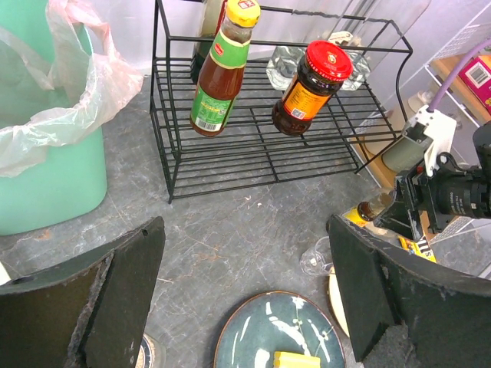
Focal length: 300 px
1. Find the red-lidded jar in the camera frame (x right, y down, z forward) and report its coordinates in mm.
[93, -147, 373]
